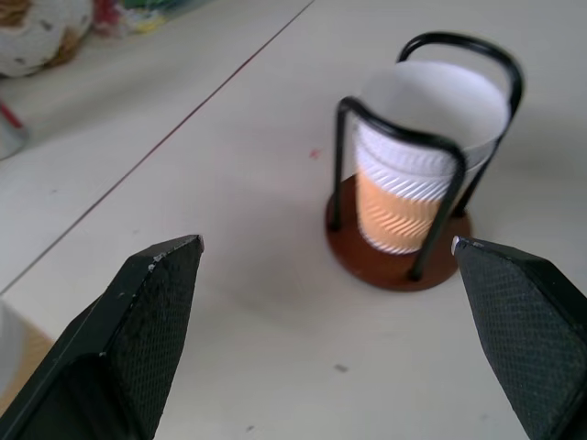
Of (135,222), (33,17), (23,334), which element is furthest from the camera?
(33,17)

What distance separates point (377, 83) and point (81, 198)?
24.0cm

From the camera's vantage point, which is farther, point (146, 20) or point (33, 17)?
point (146, 20)

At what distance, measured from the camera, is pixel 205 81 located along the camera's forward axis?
36.1 cm

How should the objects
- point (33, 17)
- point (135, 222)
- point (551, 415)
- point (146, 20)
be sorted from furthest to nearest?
point (146, 20)
point (33, 17)
point (135, 222)
point (551, 415)

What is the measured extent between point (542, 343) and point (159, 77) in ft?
1.290

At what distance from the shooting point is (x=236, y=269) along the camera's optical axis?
0.784 ft

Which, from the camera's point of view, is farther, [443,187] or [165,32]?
[165,32]

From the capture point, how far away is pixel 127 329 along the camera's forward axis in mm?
61

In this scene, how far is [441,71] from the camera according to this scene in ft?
0.611

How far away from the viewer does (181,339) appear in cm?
8.2

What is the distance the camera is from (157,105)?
0.343 meters

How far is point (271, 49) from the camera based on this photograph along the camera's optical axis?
15.29 inches

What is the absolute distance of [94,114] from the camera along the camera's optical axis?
34.1cm

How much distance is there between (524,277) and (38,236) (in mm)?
308

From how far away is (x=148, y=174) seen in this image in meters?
0.296

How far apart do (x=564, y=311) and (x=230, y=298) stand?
0.189m

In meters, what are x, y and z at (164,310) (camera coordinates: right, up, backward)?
(-0.026, -0.018, -0.074)

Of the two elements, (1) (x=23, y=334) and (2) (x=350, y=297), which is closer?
(1) (x=23, y=334)

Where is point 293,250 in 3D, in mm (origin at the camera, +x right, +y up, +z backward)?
(1, -20, -246)

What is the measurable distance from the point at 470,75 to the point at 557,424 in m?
0.167

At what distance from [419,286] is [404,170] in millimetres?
90

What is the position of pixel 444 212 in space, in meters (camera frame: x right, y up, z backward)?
(0.073, 0.004, -0.173)
